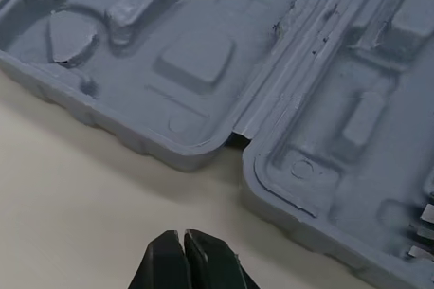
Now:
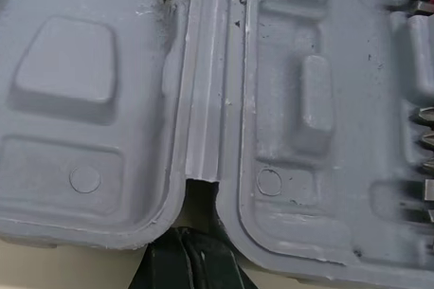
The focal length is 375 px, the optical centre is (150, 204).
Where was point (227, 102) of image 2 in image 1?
moved
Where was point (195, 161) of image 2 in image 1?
moved
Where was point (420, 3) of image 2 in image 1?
out of view
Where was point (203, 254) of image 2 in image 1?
on the gripper
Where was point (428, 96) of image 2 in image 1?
out of view
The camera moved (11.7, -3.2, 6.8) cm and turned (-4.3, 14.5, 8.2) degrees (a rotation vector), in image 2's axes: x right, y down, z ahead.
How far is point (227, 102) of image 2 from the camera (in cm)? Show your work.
Same point in image 1: it moved, so can't triangulate
Depth by eye ≈ 9.1 cm
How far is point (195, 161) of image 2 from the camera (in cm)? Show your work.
Same point in image 1: it moved, so can't triangulate
Depth by eye ≈ 9.0 cm
